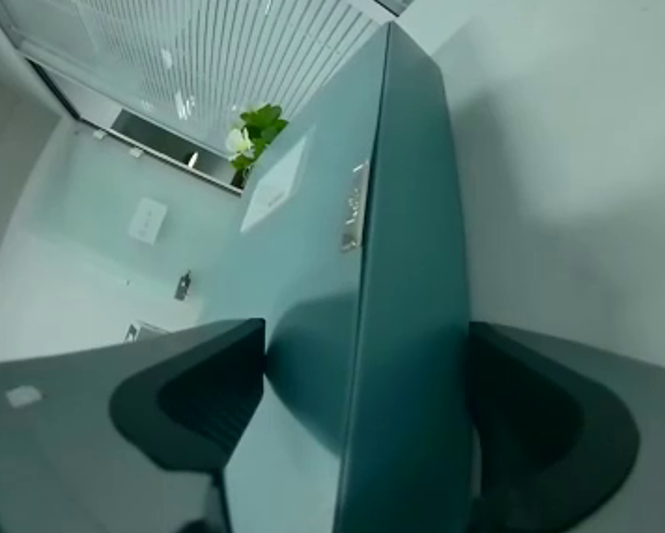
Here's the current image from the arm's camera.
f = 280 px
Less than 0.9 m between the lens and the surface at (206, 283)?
Nope

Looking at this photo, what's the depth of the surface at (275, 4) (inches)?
15.2 in

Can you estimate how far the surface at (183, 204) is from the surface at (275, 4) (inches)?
73.5 in

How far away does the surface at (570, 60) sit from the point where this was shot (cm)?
7.6 cm

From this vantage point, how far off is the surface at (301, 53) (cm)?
50.0 cm

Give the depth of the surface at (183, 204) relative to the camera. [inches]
77.5 in

